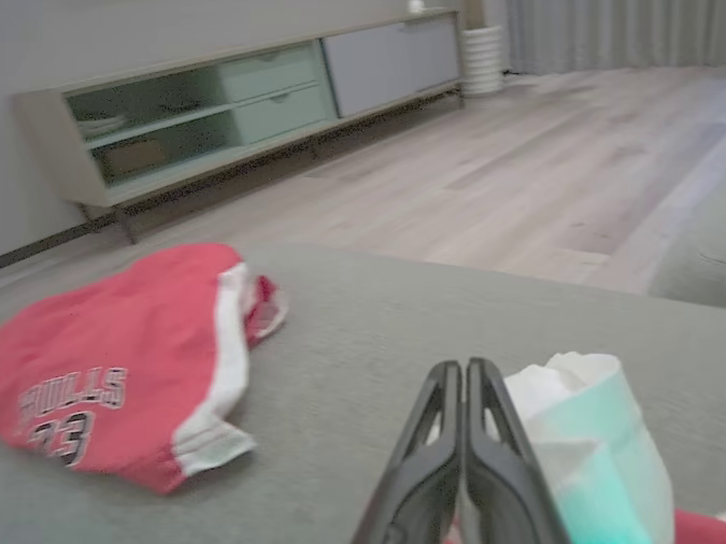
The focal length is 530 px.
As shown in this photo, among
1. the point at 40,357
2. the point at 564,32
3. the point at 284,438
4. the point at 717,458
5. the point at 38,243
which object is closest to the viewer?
the point at 717,458

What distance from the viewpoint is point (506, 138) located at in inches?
88.69

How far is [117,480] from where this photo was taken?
0.868 ft

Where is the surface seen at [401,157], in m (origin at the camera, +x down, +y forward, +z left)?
(-0.471, 2.274, -0.167)

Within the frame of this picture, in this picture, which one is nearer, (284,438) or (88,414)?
(284,438)

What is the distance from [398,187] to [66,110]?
1.00 metres

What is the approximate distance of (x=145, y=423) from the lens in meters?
0.28

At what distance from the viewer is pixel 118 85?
6.797 ft

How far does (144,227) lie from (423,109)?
5.742ft

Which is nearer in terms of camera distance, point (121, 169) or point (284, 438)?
point (284, 438)

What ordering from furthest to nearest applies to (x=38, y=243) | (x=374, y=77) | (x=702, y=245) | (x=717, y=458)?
(x=374, y=77)
(x=38, y=243)
(x=702, y=245)
(x=717, y=458)

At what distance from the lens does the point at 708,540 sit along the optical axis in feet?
0.43

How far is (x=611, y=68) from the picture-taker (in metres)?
3.30

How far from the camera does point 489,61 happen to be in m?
3.11

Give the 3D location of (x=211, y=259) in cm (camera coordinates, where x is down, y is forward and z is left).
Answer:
(-0.8, 42.8, 11.1)

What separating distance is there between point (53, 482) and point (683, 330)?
1.112ft

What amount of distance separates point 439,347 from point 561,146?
1.89m

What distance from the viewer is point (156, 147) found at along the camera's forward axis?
85.03 inches

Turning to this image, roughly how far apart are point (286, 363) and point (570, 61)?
12.284ft

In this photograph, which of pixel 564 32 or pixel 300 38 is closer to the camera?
pixel 300 38

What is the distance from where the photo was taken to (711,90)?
2.33m

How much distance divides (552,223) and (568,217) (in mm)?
56

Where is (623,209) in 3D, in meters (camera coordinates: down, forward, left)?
(-0.172, 1.339, -0.685)
